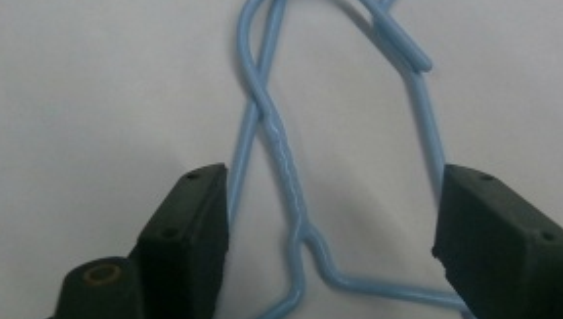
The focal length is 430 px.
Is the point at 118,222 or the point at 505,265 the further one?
the point at 118,222

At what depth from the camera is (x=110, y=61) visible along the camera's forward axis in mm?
139

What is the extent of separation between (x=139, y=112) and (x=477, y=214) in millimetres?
103

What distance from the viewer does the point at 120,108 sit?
0.448ft

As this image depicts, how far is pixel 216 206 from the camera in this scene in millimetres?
87

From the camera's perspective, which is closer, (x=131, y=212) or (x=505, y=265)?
(x=505, y=265)

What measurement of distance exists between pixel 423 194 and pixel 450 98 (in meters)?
0.035

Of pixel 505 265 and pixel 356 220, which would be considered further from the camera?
pixel 356 220

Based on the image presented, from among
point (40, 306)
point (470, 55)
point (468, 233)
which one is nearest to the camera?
point (468, 233)

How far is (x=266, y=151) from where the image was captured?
137 mm

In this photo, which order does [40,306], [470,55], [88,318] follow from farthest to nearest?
[470,55], [40,306], [88,318]

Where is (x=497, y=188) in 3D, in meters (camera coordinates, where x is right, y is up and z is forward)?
(0.043, -0.006, 0.083)

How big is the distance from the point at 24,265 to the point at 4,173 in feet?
0.094

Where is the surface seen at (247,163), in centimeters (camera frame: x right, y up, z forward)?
(-1.1, -0.1, 13.6)

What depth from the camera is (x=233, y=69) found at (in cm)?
14.2

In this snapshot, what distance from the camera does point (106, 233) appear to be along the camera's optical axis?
5.09 inches

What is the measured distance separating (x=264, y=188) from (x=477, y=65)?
8.6 centimetres

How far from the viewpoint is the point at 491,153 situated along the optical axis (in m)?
0.142

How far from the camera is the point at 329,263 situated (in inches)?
5.16

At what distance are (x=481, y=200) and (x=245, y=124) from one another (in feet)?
0.259

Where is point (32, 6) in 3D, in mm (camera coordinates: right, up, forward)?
(-80, 49, 141)

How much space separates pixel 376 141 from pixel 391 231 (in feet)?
0.098

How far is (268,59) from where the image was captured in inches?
5.59
